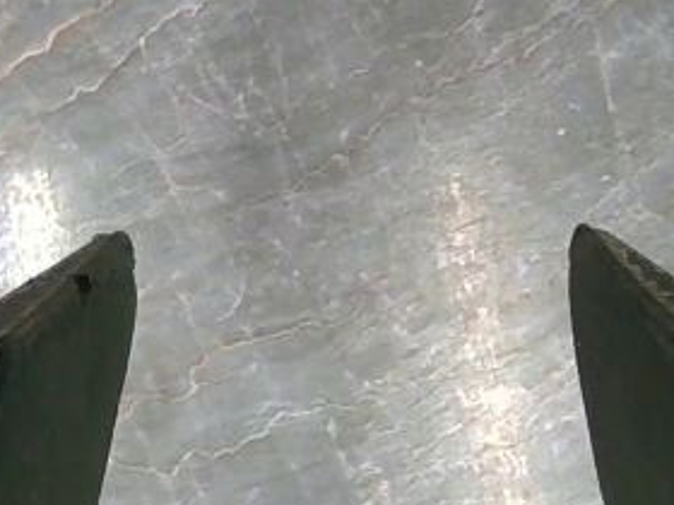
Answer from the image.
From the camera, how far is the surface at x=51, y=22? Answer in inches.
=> 13.2
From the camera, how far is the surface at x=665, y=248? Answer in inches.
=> 14.8
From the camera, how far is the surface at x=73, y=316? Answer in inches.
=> 4.7
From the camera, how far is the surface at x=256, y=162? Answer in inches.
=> 13.8
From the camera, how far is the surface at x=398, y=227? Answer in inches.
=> 14.2
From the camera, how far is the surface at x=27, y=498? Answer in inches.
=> 4.1
